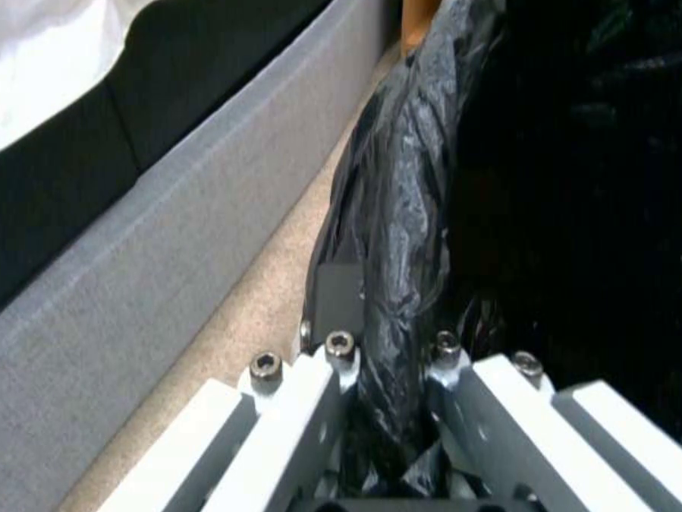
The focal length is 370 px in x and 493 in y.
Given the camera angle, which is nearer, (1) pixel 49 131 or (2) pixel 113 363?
(1) pixel 49 131

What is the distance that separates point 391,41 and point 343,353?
1003mm

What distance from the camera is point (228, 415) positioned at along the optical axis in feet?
0.256

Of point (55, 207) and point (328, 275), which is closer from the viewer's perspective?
point (328, 275)

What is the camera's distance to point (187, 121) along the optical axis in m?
0.462

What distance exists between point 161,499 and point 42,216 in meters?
0.363

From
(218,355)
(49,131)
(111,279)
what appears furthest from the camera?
(218,355)

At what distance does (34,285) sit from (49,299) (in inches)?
0.71

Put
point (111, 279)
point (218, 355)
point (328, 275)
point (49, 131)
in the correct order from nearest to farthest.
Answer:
1. point (328, 275)
2. point (49, 131)
3. point (111, 279)
4. point (218, 355)

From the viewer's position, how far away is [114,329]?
393 mm

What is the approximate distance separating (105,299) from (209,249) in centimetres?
14.1

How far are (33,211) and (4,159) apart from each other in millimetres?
40

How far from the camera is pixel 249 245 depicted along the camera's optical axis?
56.9cm

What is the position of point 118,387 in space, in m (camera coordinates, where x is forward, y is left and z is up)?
(0.416, 0.255, -0.113)

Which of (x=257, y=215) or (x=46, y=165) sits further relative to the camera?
(x=257, y=215)

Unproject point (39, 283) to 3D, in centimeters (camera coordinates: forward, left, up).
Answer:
(33.6, 28.1, -1.9)

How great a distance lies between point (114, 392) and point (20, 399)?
9.4 cm

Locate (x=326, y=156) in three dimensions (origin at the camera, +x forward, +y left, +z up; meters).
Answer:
(0.736, 0.029, 0.149)

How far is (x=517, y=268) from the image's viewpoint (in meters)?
0.234

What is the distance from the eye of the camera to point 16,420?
1.078 feet

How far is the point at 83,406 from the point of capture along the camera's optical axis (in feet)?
1.255

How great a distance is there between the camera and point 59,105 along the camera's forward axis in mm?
260

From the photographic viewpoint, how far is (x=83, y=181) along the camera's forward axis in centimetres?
35.5
